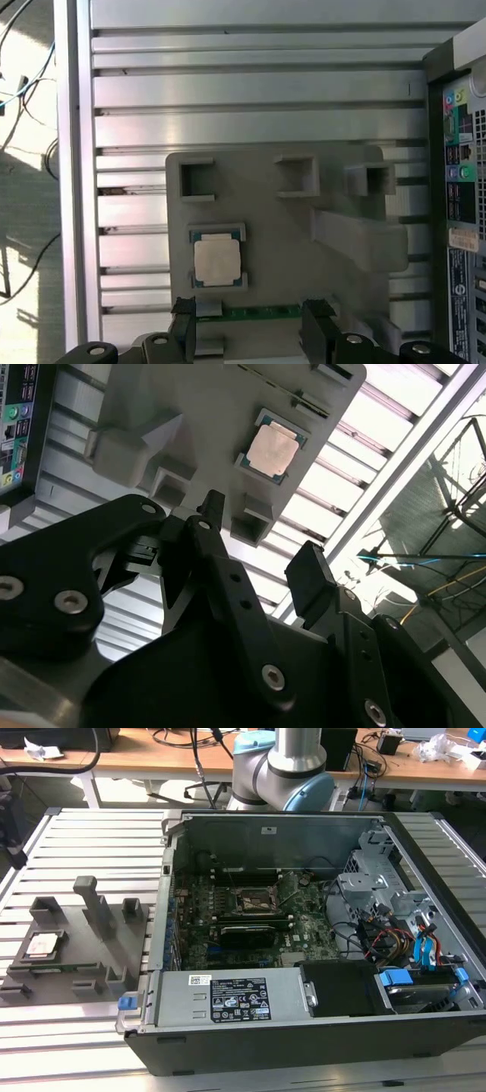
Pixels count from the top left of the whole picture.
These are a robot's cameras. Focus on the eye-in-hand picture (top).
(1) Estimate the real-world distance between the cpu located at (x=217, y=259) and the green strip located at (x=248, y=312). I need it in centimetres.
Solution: 6.0
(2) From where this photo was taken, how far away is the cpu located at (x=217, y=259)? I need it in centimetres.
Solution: 32.5
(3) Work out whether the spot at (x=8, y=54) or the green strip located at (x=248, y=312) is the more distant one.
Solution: spot at (x=8, y=54)
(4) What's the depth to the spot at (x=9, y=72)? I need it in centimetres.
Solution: 111.0
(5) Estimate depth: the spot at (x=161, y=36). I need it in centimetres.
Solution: 34.2
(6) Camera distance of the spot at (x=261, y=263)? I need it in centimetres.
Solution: 34.4
